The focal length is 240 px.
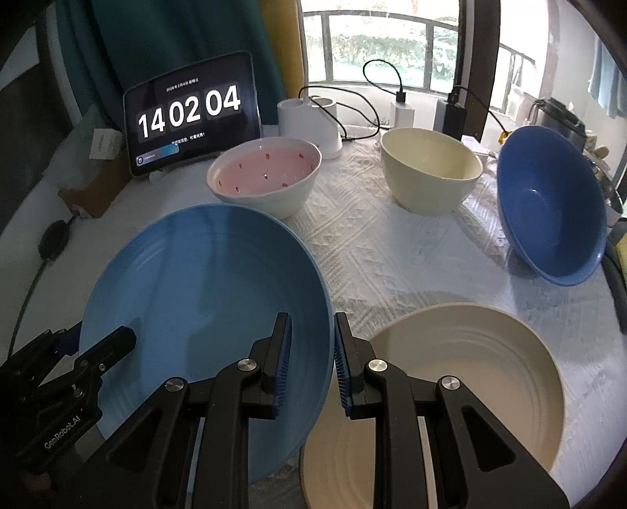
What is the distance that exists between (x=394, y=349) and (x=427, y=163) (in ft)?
0.778

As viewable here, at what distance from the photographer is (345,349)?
8.7 centimetres

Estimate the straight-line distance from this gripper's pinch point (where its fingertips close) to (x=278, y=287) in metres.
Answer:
0.032

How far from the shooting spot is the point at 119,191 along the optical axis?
33.4 cm

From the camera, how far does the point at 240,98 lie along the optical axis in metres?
0.313

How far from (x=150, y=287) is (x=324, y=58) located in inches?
75.57

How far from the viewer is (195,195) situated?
29.5 centimetres

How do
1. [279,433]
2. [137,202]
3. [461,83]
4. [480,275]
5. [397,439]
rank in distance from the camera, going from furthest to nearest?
[461,83] > [137,202] > [480,275] > [279,433] > [397,439]

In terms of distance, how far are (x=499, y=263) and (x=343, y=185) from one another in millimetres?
206

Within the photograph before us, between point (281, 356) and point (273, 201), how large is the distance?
0.148 meters

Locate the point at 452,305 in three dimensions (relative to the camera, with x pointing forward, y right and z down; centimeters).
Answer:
(14.6, 10.0, 3.6)

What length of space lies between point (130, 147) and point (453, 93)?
531mm

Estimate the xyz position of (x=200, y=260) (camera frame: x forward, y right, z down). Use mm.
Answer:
(168, -82, 4)

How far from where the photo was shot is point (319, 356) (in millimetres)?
114

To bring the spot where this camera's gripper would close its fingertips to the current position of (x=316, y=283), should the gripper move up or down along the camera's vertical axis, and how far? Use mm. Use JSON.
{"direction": "up", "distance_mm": 22}

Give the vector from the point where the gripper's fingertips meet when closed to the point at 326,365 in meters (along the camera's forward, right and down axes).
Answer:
(-0.023, 0.007, 0.016)

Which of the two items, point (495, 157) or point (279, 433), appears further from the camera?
point (495, 157)

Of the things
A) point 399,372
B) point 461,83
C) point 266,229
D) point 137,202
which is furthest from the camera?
point 461,83

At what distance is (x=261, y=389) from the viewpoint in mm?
70

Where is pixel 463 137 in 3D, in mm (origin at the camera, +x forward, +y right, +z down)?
(323, 270, -208)

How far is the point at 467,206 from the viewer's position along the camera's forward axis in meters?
0.252

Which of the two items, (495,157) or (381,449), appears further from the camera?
(495,157)

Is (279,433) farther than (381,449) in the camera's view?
Yes

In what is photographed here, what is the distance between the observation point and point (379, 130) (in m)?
0.336

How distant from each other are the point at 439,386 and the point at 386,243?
0.175m

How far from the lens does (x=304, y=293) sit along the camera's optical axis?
0.133 m

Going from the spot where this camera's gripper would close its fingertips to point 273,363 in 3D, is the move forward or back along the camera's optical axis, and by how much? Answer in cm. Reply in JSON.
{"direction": "back", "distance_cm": 5.0}
